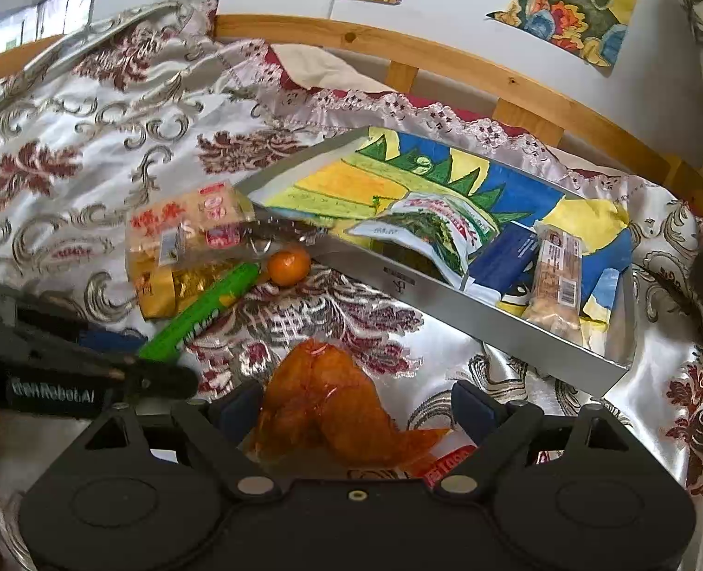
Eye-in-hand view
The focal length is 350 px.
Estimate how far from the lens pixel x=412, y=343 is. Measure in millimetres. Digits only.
207
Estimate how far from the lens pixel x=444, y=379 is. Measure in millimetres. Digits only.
199
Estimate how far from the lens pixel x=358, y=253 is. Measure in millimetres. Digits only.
240
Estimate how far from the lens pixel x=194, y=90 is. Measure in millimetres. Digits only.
466
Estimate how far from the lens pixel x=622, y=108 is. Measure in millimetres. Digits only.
411
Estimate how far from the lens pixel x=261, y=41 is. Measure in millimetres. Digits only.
455
